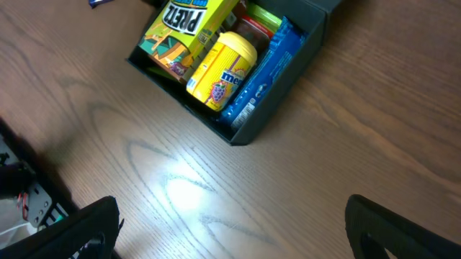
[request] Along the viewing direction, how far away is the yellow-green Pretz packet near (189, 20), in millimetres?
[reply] 294
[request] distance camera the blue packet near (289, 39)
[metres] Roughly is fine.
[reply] 0.30
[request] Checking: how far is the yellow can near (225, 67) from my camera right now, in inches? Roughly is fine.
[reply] 11
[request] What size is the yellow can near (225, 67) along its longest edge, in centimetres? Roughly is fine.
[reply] 9
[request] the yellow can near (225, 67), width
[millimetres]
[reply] 53
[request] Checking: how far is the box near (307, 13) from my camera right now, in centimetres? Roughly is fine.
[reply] 27
